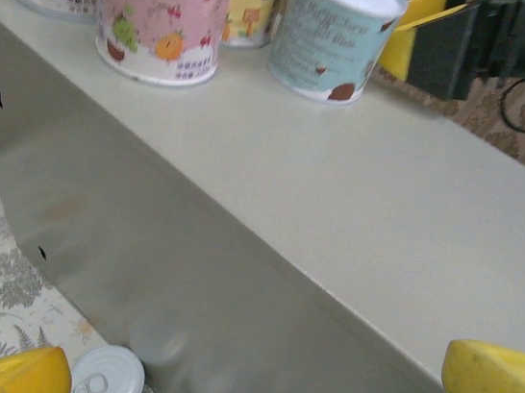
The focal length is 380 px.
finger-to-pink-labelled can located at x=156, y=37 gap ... 7 inches
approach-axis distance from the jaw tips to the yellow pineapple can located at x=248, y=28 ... 9 inches
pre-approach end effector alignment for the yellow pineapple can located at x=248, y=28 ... 0 inches left, 3 inches up
